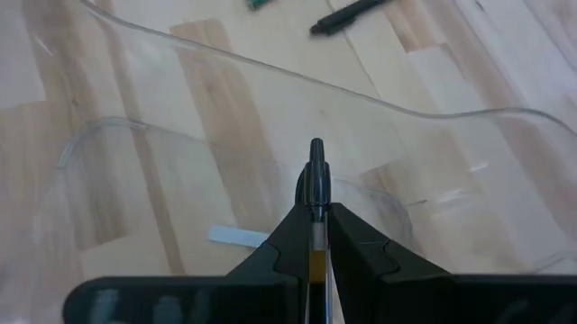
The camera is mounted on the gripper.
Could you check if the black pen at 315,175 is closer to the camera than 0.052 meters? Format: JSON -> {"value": false}
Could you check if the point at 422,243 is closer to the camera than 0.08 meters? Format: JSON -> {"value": false}
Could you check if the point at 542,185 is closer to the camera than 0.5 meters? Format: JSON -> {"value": true}
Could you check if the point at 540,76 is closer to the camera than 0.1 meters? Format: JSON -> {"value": false}
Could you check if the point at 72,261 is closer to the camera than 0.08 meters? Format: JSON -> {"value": false}
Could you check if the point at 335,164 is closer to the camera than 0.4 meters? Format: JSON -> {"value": true}
